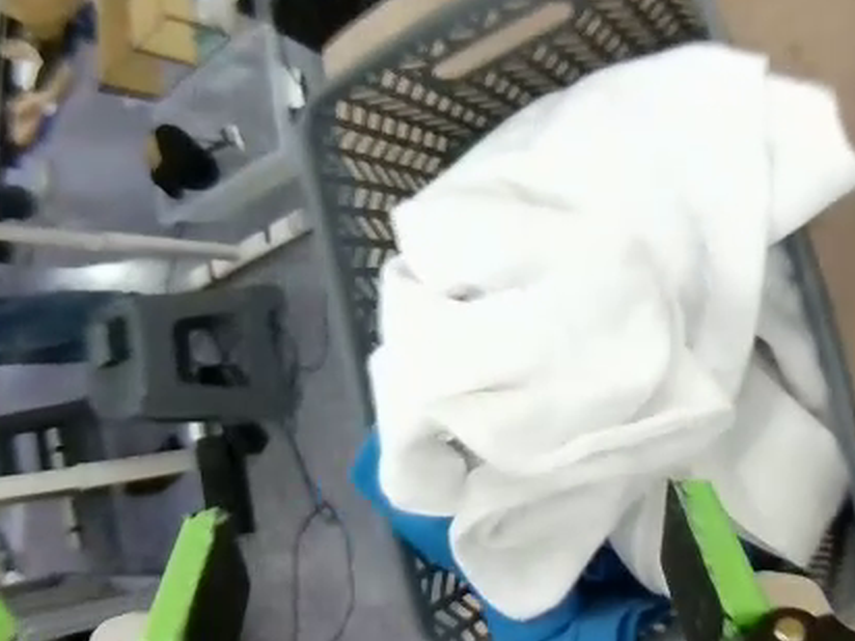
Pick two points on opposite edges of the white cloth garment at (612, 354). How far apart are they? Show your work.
Actual size: about 19.9 cm
Endpoints: (600, 543), (631, 63)
Size in the image = sqrt((631 - 600)^2 + (543 - 63)^2) = 481 px
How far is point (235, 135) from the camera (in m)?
1.922
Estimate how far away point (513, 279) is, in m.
0.294
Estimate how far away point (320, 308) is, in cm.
178.5
